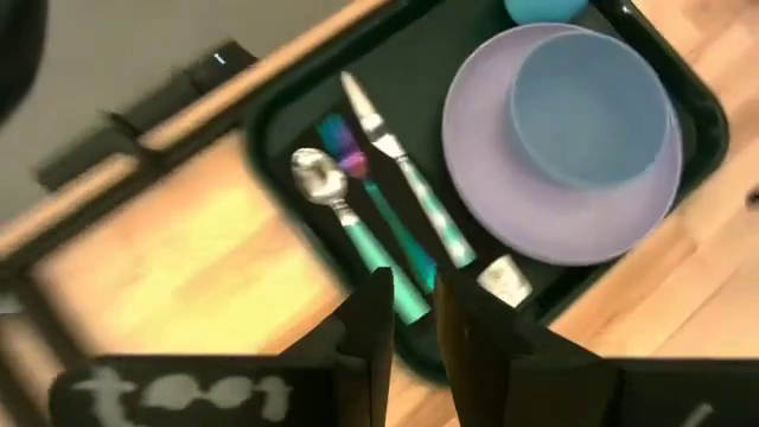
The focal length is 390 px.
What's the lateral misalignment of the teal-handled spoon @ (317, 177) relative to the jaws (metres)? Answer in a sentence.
Compared with the fingertips, the teal-handled spoon @ (317, 177) sits off to the side by 0.077 metres to the left.
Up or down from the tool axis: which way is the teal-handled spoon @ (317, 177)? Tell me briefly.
Move down.
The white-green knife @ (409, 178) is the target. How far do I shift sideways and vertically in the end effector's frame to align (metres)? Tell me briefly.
Move 0.017 metres to the right and 0.044 metres down.
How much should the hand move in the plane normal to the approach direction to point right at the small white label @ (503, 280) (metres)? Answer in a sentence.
The gripper should go 0.114 metres to the right and 0.142 metres down.
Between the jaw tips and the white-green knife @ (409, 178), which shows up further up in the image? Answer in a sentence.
In the image, the white-green knife @ (409, 178) appears further up.
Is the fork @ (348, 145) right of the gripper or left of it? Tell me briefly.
The fork @ (348, 145) lies to the gripper's left.
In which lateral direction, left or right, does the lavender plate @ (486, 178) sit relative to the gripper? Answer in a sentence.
Relative to the end effector, the lavender plate @ (486, 178) falls on the right.
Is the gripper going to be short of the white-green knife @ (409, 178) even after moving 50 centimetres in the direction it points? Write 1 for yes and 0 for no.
0
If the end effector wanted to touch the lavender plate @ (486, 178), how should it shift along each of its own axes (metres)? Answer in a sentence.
The gripper should go 0.100 metres to the right, 0.045 metres down and 0.302 metres forward.
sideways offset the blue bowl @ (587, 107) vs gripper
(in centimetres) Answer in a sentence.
Centering the tool tip on the blue bowl @ (587, 107) calls for a sideways translation of 20.8 centimetres to the right.
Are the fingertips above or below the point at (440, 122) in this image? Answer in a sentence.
The fingertips appear below the point at (440, 122) in the image.
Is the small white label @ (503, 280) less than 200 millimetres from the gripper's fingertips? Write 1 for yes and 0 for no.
0
